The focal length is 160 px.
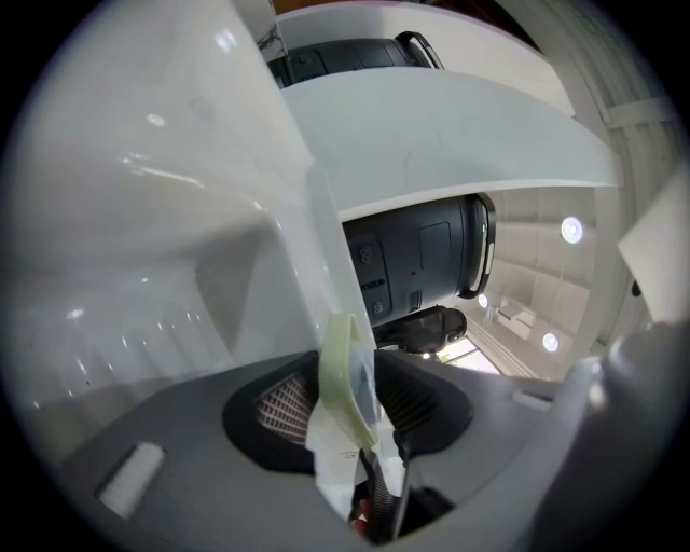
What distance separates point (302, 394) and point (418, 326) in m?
1.119

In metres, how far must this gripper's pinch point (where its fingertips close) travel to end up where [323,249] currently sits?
0.102

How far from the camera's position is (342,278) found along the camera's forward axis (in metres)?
0.178

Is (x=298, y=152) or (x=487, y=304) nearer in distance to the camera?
(x=298, y=152)

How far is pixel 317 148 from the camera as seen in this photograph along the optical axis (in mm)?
169

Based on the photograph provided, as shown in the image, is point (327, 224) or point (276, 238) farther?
point (327, 224)

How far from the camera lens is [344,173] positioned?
0.179 m

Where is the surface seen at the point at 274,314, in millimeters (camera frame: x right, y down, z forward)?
(-43, 22, 89)

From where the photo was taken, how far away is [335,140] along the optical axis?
167 millimetres

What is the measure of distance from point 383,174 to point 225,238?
7.37 inches

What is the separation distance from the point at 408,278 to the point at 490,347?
6.664 m

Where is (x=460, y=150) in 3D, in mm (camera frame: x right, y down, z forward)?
(159, -177, 167)

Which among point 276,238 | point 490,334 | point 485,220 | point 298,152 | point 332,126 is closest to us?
point 276,238

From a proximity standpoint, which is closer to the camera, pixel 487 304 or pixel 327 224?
pixel 327 224

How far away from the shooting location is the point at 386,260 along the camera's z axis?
1.722 feet

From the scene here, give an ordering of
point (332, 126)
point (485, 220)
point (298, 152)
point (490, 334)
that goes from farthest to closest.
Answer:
point (490, 334), point (485, 220), point (332, 126), point (298, 152)

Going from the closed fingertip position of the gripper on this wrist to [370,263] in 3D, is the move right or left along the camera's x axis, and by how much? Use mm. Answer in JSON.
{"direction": "right", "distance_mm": 66}

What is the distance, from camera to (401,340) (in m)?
1.110

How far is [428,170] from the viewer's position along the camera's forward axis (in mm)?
178

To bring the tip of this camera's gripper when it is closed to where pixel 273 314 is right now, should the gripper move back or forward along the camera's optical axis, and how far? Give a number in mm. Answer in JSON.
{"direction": "back", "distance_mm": 21}

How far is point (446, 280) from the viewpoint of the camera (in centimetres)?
59.4

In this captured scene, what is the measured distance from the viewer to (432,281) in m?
0.589

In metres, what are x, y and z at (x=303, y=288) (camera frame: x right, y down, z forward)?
(-0.027, 0.008, 0.097)

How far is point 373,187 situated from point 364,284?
39.9 centimetres

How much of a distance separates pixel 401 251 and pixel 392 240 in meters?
0.049

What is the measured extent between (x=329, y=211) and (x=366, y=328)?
0.138 meters

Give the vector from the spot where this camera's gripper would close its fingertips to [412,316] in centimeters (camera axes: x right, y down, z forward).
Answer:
(42.1, 21.6, 91.0)
